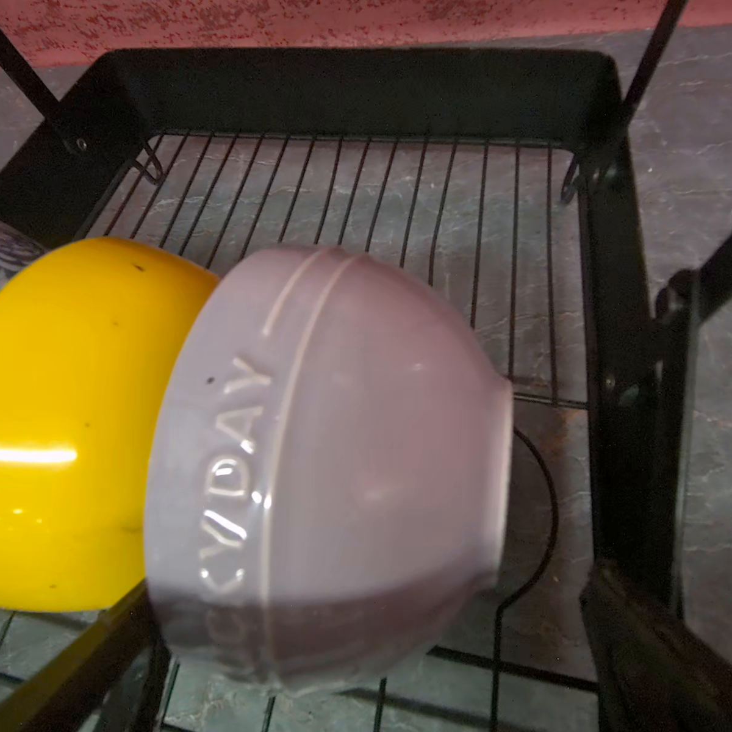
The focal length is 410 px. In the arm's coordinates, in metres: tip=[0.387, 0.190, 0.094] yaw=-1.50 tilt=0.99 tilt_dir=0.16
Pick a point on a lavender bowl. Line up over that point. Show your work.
Lavender bowl: pixel (337, 456)
Spot straight below the gripper: (371, 591)
Error right in the image ≈ -0.002 m
Error up in the image ≈ 0.019 m
Image right, in the arm's axes = (cos(yaw), sin(yaw)) = (cos(-1.50), sin(-1.50)) = (0.071, -0.997)
Image up, in the arm's axes = (-sin(yaw), cos(yaw)) = (0.997, 0.071)
Move = error right × image right + error up × image up = -0.002 × (0.071, -0.997) + 0.019 × (0.997, 0.071) = (0.019, 0.003) m
Goal = tip + move = (0.387, 0.190) + (0.019, 0.003) = (0.406, 0.193) m
Distance to move = √(0.019² + 0.003²) = 0.019 m
Lined up to begin with (within 0.02 m)? 0.019 < 0.02, so yes
